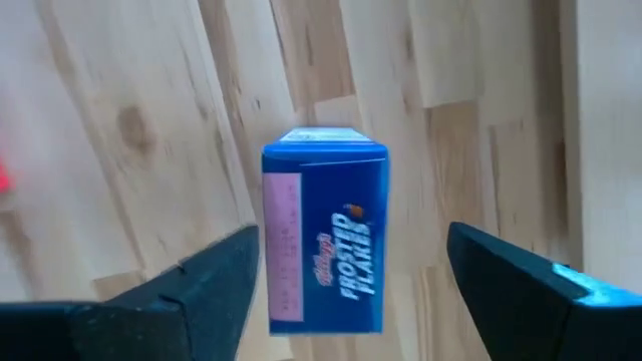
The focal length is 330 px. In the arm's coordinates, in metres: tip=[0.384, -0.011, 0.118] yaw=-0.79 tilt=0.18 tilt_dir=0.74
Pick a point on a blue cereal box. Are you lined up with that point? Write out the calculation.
Blue cereal box: pixel (326, 165)
Going straight down, the gripper lands at: (357, 232)
Offset right in the image ≈ -0.010 m
Offset up in the image ≈ 0.024 m
Image right, in the arm's axes = (cos(yaw), sin(yaw)) = (cos(-0.79), sin(-0.79)) = (0.704, -0.710)
Image up, in the arm's axes = (-sin(yaw), cos(yaw)) = (0.710, 0.704)
Move = offset right × image right + offset up × image up = -0.010 × (0.704, -0.710) + 0.024 × (0.710, 0.704) = (0.010, 0.024) m
Goal = tip + move = (0.384, -0.011) + (0.010, 0.024) = (0.394, 0.013) m
Length of the move = √(0.010² + 0.024²) = 0.026 m
Lined up (within 0.02 m)? 0.026 ≥ 0.02, so no
